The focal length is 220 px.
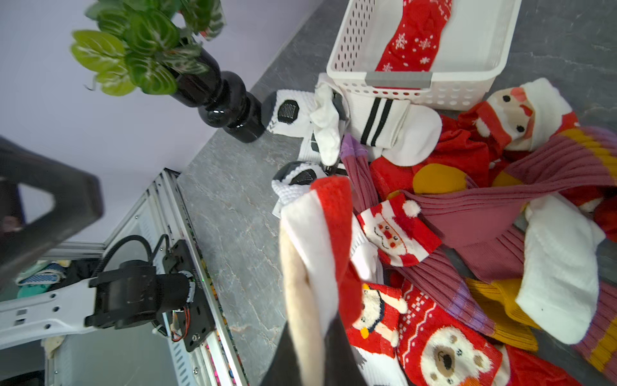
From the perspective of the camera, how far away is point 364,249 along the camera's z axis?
0.834ft

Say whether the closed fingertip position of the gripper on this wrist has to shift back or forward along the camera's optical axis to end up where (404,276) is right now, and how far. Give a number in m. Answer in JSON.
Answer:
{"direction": "forward", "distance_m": 0.172}

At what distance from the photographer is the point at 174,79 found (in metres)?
0.257

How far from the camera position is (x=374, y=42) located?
387 millimetres

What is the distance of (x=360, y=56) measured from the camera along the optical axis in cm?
37.7

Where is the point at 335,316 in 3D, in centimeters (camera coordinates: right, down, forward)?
(0.9, 4.4, 7.9)

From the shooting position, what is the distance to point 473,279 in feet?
0.827

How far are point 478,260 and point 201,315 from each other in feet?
1.471

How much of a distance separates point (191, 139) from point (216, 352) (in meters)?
0.458

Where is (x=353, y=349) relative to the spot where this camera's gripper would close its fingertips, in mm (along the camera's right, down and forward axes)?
(55, 141, 179)

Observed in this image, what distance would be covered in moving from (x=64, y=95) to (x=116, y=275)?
0.334 m

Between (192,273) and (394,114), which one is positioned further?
(192,273)

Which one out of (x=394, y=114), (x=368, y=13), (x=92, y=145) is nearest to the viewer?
(x=394, y=114)

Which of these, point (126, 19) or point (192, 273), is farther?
point (192, 273)

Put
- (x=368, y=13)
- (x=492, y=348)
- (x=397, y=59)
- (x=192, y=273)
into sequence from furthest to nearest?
(x=192, y=273), (x=368, y=13), (x=397, y=59), (x=492, y=348)

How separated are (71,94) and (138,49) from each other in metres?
0.326

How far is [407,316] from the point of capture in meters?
0.242

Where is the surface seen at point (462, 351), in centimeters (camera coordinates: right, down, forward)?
(15.6, 15.6, 22.0)

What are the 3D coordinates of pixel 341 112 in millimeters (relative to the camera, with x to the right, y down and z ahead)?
(50, -109, 337)

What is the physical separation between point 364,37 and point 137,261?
52.8cm

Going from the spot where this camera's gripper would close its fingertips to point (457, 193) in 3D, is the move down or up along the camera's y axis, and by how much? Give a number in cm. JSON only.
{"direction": "up", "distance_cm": 4.4}

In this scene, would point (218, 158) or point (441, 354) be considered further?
point (218, 158)

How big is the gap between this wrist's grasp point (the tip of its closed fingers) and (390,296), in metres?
0.169

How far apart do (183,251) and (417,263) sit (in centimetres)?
45.2

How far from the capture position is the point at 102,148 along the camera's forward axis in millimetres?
484

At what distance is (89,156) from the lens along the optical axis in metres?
0.481

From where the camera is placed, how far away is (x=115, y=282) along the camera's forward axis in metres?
0.322
